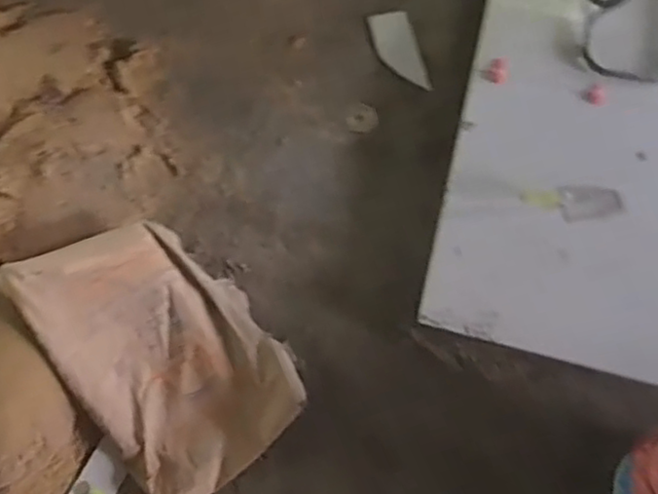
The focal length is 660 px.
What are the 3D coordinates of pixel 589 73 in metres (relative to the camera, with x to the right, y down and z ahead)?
(0.699, -0.465, 1.878)

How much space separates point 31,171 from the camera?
64.91 inches

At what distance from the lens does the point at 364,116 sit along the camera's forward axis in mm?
1859

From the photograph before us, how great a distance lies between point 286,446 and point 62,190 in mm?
869

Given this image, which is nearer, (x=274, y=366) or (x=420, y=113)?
(x=274, y=366)

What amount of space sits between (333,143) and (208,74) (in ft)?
1.65

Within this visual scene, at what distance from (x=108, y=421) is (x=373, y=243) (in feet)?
2.55

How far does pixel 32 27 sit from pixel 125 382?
1.12 meters

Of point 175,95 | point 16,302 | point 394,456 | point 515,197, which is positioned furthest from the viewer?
point 175,95

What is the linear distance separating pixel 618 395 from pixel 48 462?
4.174 feet

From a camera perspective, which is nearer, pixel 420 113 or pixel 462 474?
pixel 462 474

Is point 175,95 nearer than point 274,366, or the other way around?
point 274,366

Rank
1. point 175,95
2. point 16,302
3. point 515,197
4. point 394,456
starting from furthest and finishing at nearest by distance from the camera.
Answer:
point 175,95 → point 515,197 → point 394,456 → point 16,302

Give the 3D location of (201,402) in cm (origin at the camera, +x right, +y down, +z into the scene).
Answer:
(-29.9, 36.3, 150.0)

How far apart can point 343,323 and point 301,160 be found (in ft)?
1.58

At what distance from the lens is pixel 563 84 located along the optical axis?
193.3 cm

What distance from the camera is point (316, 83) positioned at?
1.97 m

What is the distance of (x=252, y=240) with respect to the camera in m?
1.75

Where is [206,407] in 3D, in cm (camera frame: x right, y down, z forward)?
(-28.6, 37.4, 150.0)

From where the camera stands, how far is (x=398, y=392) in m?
1.59

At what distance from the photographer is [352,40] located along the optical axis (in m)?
2.03

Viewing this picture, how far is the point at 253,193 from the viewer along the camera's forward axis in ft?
5.94

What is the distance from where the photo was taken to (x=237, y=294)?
63.20 inches
